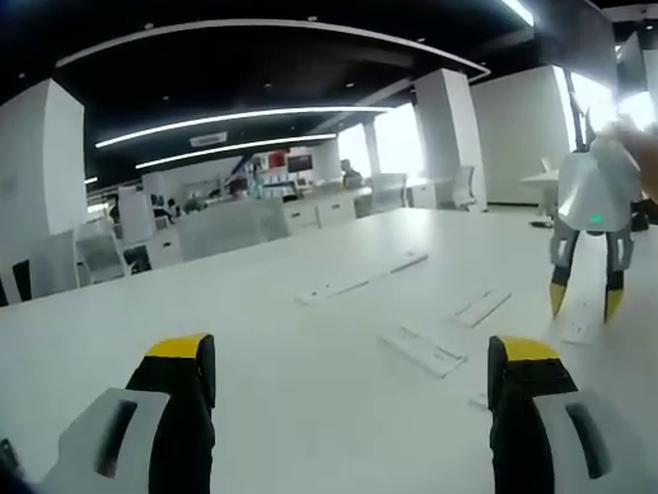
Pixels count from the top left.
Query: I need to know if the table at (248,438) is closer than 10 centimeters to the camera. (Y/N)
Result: N
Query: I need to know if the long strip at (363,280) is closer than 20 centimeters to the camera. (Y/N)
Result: N
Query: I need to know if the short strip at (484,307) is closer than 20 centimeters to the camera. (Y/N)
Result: N
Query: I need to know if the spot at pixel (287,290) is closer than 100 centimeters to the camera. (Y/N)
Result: Y
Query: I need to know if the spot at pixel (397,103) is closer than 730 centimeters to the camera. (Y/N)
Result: Y
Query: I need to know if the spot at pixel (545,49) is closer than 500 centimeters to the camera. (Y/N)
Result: Y
